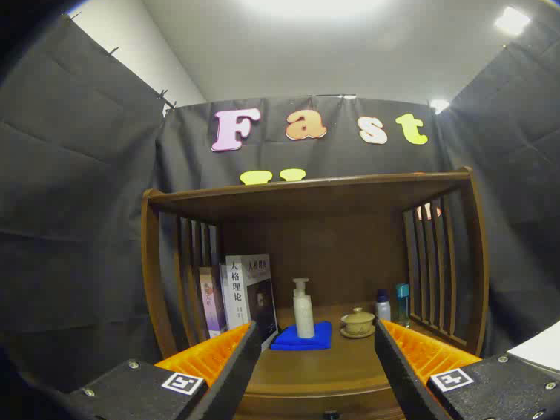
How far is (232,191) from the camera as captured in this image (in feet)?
1.160

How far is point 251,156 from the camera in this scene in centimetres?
118.0

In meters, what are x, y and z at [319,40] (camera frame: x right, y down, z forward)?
(0.257, -1.674, 1.566)

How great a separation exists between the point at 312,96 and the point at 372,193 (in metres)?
1.169

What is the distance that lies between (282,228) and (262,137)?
725 millimetres

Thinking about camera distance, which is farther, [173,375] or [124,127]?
[124,127]

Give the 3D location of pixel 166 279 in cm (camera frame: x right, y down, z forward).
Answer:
(-49.5, 32.7, 92.0)

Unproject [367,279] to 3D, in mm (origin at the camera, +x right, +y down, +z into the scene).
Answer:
(241, 223, 623)

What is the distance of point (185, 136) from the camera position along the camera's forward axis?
4.002ft

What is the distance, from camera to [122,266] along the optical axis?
82.6 centimetres

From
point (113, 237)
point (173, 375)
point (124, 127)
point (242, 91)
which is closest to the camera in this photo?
point (173, 375)

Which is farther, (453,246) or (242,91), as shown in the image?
(242,91)

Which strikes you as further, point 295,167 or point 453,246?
point 295,167

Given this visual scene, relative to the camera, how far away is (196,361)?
0.293 ft

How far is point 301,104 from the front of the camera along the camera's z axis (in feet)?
4.177

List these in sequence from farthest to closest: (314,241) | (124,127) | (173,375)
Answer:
(124,127) → (314,241) → (173,375)

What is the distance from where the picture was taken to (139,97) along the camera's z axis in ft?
3.632

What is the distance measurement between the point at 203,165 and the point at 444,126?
1377 mm

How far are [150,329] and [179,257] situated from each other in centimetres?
69.3

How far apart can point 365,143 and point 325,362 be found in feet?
3.662

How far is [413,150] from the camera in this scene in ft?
3.647

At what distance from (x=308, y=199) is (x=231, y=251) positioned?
361 mm

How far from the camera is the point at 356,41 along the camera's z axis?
1516 mm
